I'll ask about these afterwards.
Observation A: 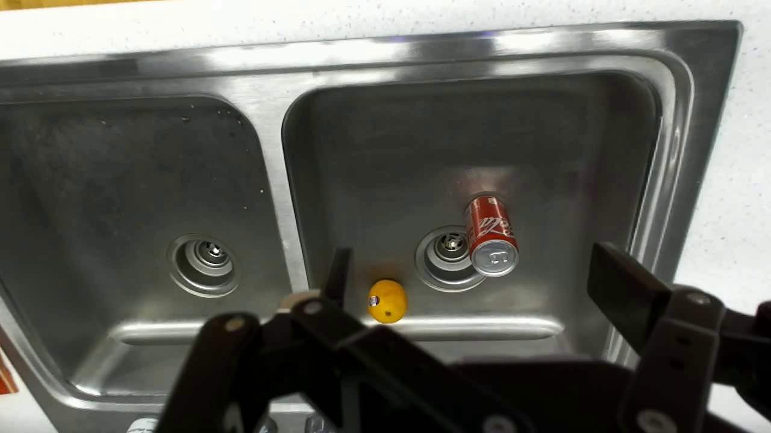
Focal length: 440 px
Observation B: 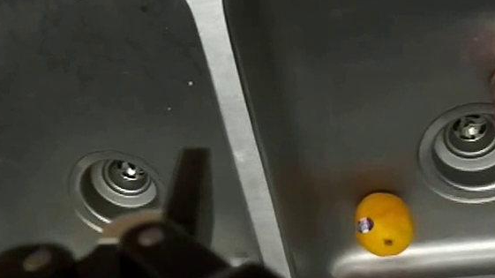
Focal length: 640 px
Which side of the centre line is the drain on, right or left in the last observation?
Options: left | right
right

